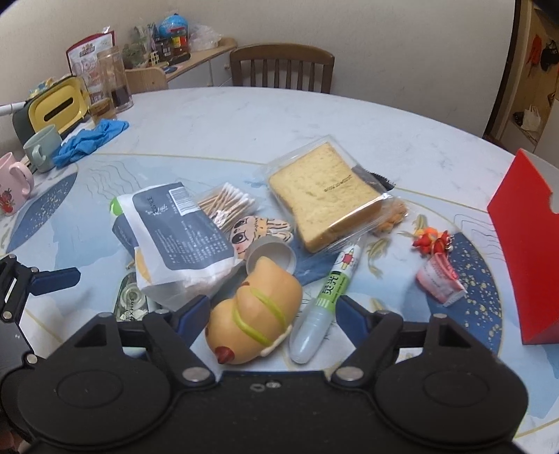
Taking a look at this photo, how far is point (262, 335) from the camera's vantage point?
0.150 metres

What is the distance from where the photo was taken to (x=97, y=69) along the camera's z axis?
1.334ft

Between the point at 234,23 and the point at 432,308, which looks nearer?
the point at 432,308

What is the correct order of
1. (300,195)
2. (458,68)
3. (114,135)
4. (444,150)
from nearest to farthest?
1. (300,195)
2. (444,150)
3. (114,135)
4. (458,68)

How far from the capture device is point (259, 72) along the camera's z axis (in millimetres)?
982

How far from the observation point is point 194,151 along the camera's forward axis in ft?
1.145

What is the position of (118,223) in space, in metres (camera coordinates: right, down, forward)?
(-0.119, -0.012, 0.174)

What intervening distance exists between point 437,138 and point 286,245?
15.84 inches

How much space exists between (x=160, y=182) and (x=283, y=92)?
1.142 feet

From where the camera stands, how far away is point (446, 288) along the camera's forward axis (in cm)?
18.3

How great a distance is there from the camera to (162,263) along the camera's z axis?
0.157 meters

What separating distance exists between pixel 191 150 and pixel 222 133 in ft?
0.202

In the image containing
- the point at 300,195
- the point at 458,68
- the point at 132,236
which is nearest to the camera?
the point at 132,236

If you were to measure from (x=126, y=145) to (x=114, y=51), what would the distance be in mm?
290

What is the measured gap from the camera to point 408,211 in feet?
0.877

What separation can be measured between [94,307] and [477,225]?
436 millimetres

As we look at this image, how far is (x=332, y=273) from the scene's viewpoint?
0.202m

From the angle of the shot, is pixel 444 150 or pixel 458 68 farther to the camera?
pixel 458 68

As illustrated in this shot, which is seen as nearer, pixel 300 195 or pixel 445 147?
pixel 300 195

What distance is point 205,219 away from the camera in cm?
20.0

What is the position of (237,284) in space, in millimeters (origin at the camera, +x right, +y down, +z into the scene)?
(-31, 37, 213)

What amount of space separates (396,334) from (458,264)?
207 mm

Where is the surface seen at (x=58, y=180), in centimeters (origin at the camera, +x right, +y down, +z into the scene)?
(-38.5, -10.5, 33.6)
